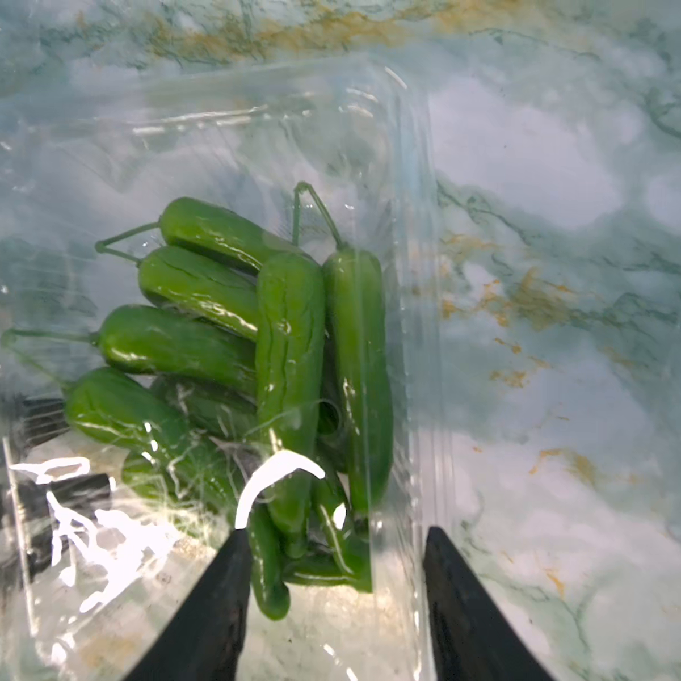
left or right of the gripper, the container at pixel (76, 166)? Left.
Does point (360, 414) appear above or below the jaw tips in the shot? Above.
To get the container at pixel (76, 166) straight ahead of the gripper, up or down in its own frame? Up.
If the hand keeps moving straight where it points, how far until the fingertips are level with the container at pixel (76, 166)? 0.136 metres.
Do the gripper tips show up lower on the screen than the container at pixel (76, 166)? Yes.
